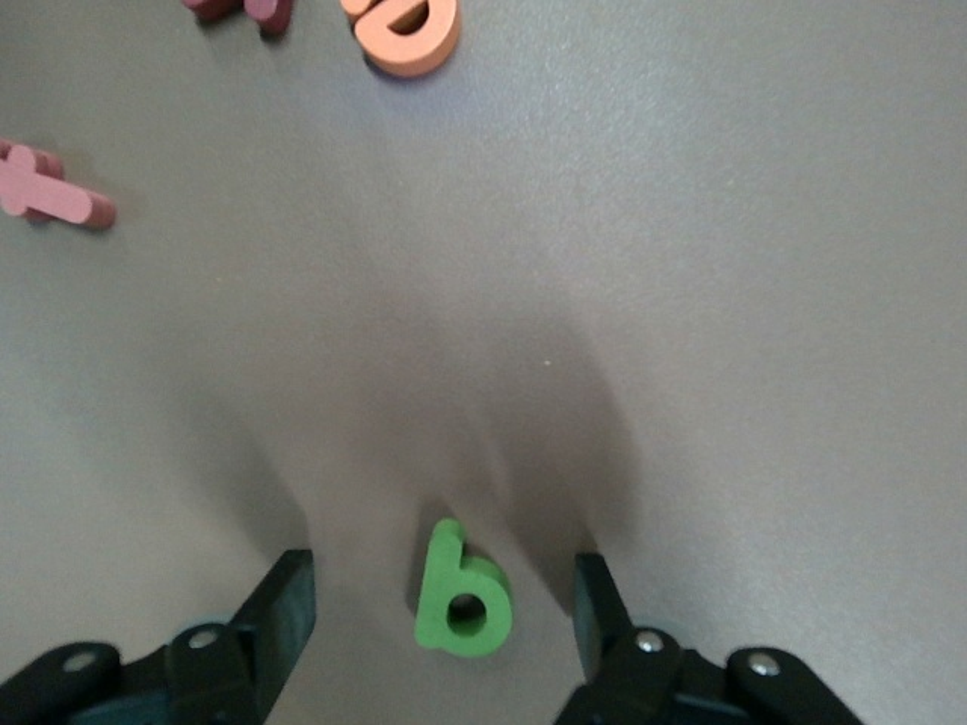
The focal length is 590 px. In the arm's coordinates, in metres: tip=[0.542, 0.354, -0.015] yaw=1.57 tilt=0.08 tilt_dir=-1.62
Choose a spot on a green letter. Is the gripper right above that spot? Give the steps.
Green letter: at (460, 591)
Spot straight below the gripper: (448, 577)
Error right in the picture ≈ 0.005 m
Error up in the picture ≈ 0.005 m (as if seen from straight overhead; perspective puts the point's pixel below the landing spot)
Picture right, in the arm's axes = (cos(yaw), sin(yaw)) = (cos(1.57), sin(1.57)) = (0.001, 1.000)
Picture up, in the arm's axes = (-sin(yaw), cos(yaw)) = (-1.000, 0.001)
Move = error right * picture right + error up * picture up = 0.005 * (0.001, 1.000) + 0.005 * (-1.000, 0.001) = (-0.005, 0.005) m
New position = tip + move = (0.542, 0.354) + (-0.005, 0.005) = (0.537, 0.359) m
Distance to move = sqrt((-0.005)^2 + 0.005^2) = 0.007 m
Lined up (within 0.02 m)? 0.007 < 0.02, so yes
